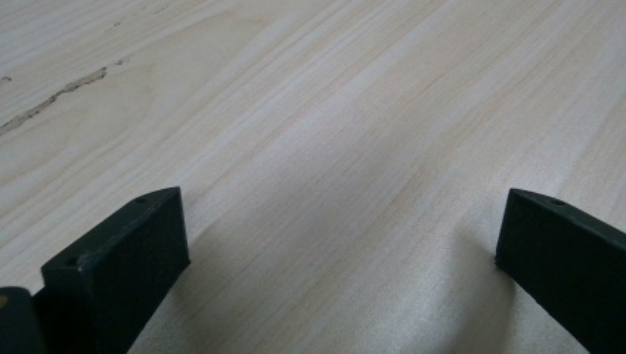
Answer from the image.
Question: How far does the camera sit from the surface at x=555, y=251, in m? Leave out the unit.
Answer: 0.070

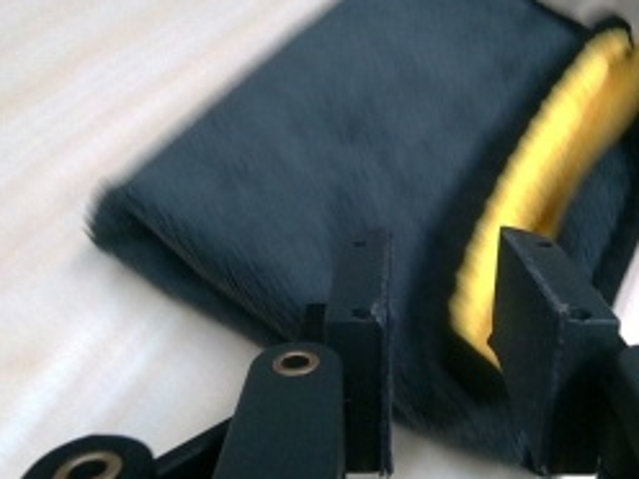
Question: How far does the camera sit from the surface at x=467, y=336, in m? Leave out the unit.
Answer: 0.147

